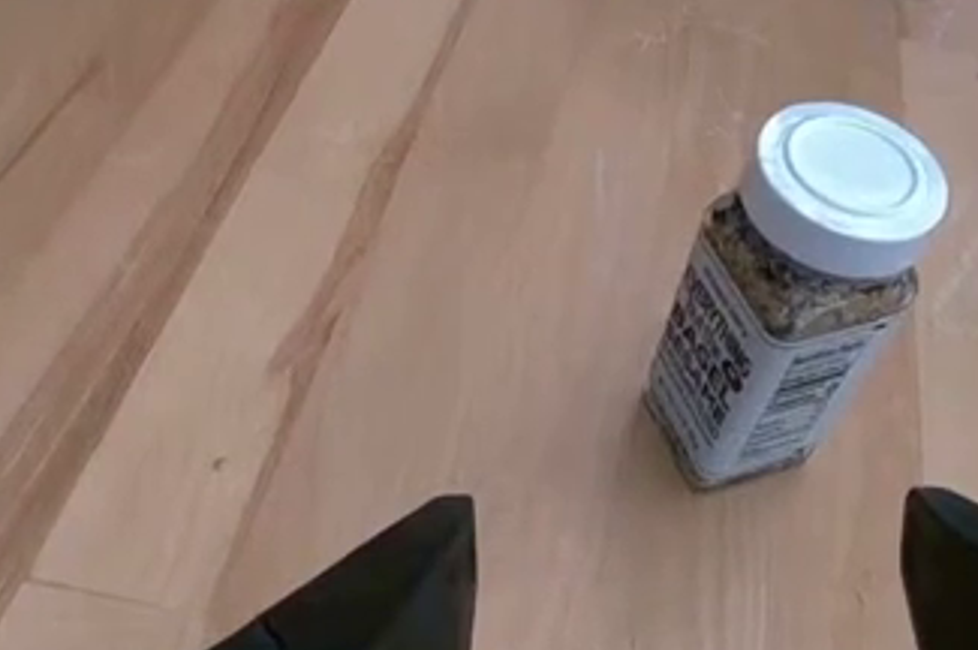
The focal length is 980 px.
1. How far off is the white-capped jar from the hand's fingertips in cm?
12.2
